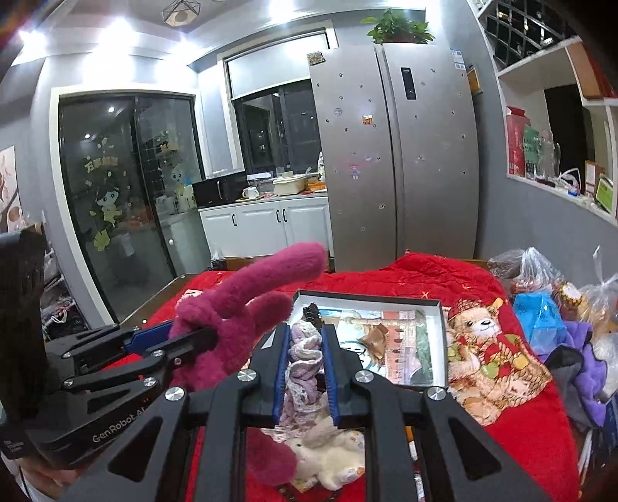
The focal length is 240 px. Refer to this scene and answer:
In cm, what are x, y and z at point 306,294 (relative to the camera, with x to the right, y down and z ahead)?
(0.6, 6.1, 51.7)

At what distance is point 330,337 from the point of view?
0.106 meters

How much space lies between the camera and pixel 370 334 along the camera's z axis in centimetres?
37.4

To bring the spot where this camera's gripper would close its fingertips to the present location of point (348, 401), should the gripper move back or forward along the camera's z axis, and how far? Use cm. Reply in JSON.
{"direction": "back", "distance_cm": 5.8}

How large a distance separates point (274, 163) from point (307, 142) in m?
0.406

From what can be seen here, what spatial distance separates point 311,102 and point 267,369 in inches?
89.75

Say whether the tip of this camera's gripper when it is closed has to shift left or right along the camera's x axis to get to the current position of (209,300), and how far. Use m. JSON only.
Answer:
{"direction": "left", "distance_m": 0.065}

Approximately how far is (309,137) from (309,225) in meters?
0.870

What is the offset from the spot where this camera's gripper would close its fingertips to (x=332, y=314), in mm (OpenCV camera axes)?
(58, 60, 346)

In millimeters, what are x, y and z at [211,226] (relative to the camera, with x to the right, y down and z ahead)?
(-868, -385, 2094)

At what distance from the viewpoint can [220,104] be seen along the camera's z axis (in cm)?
186.4

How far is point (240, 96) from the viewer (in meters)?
1.826

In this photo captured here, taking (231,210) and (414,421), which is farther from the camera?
(231,210)

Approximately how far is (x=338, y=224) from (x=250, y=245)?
99.4 cm

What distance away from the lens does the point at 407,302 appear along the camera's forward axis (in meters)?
0.433

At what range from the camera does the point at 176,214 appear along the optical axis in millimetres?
2020

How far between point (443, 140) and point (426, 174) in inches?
8.47

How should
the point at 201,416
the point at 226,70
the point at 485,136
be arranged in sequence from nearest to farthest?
the point at 201,416 → the point at 485,136 → the point at 226,70

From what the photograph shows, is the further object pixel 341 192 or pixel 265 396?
pixel 341 192

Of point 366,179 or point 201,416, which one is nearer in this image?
point 201,416

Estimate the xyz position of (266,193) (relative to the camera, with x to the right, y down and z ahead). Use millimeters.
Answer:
(-336, -667, 2061)

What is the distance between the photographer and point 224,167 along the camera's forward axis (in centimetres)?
217.7

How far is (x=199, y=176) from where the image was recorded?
219.7 centimetres

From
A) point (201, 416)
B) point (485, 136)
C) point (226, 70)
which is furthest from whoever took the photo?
point (226, 70)

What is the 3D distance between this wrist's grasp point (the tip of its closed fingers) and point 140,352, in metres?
0.117

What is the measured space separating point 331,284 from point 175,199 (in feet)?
6.842

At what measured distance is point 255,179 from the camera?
205.3 centimetres
